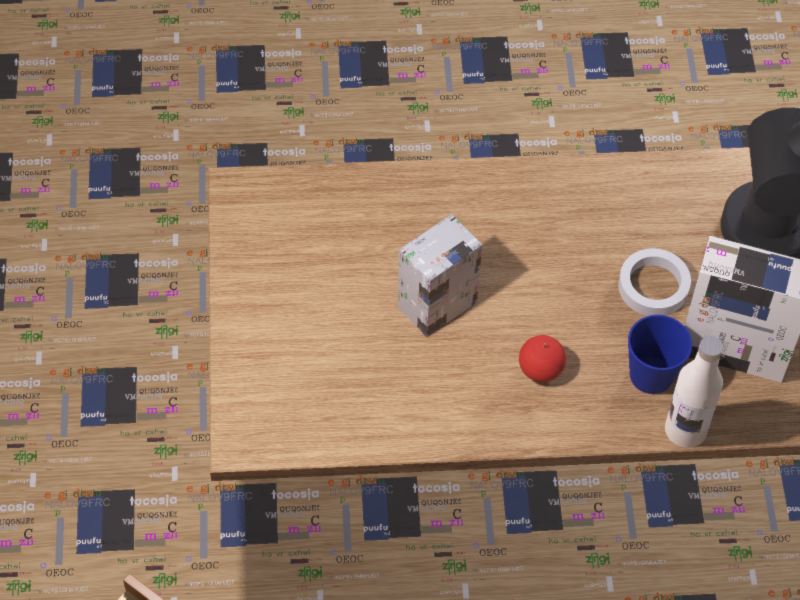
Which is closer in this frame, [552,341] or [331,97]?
[552,341]

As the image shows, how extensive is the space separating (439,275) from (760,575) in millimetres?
1016

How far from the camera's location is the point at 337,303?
110.00 inches

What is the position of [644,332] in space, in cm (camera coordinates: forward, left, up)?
(270.3, -34.7, -4.6)

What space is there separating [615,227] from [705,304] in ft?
0.940

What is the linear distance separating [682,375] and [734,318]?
0.131 meters

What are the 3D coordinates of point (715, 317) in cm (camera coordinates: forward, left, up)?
(264.9, -43.9, -2.4)

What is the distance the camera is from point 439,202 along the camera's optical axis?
9.489 ft

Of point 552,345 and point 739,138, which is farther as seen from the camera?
point 739,138

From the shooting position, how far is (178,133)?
3.792 m

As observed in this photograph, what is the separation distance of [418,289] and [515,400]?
0.212 metres

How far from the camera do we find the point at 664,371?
8.666ft

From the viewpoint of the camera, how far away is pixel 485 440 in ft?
8.787

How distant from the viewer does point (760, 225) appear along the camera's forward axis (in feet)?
9.210

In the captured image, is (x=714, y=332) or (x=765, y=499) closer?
(x=714, y=332)

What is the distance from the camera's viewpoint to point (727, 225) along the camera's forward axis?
2.838m

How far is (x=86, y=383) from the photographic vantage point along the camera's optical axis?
137.33 inches
